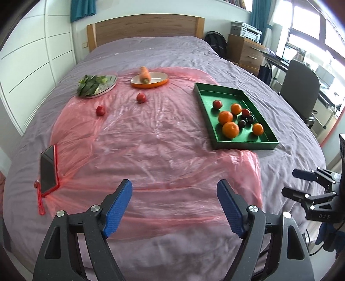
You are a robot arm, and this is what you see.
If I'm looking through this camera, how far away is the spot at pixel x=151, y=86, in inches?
19 in

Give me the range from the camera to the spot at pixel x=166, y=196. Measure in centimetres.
23 cm

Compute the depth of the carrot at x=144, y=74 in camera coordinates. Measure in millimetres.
489 mm

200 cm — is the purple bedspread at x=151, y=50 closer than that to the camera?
Yes

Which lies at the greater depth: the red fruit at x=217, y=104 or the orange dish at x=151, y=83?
The orange dish

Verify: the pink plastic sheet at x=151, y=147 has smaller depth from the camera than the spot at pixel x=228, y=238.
No

